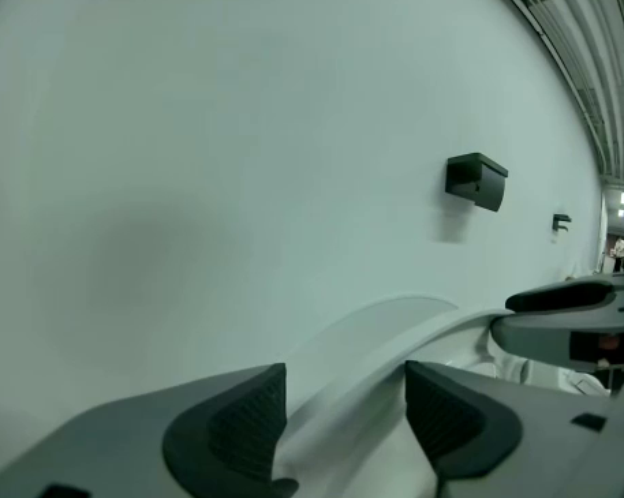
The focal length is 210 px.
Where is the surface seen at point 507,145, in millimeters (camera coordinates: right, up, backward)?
(722, 421, -534)

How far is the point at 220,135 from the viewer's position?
0.345m

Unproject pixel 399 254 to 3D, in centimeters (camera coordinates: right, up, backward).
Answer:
(21.4, -1.2, -47.5)

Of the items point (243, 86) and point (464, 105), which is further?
point (464, 105)

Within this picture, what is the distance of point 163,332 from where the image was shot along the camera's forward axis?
36.6 centimetres

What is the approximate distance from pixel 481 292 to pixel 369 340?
2.427 ft

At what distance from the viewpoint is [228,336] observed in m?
0.402

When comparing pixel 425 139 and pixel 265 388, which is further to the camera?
pixel 425 139

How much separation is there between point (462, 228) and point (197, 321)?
730mm

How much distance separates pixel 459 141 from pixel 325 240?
19.68 inches

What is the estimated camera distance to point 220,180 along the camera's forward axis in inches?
14.13

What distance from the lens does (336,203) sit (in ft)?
1.373

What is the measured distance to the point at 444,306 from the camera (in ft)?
0.584

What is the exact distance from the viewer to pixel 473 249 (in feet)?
1.796

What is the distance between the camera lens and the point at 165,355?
14.61 inches

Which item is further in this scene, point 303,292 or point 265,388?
point 303,292

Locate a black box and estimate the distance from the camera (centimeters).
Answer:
(475,178), 40.3 centimeters

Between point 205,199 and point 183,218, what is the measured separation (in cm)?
5.3
